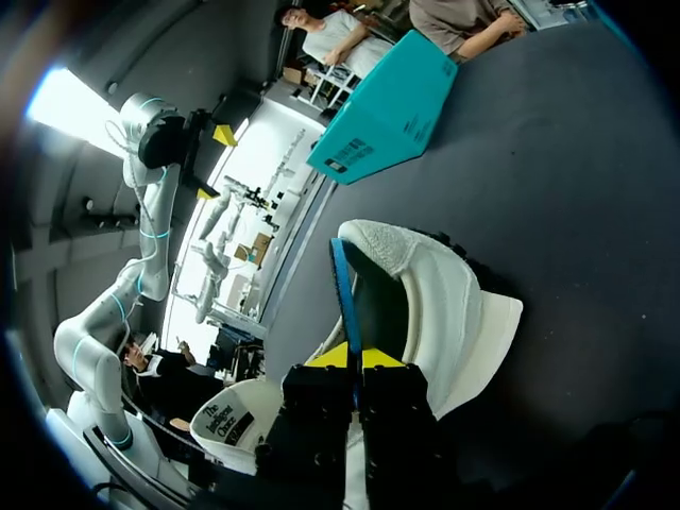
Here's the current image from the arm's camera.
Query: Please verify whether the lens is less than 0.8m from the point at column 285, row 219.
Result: no
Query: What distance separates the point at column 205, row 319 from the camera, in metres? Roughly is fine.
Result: The depth is 1.61m.
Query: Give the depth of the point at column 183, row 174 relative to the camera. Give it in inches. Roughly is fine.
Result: The point at column 183, row 174 sits about 11in away.
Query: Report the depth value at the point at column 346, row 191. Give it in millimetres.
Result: Its depth is about 598mm.
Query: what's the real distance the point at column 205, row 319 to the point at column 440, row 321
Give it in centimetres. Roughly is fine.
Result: Roughly 211cm in a straight line.
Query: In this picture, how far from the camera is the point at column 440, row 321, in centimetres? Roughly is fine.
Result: About 10cm.
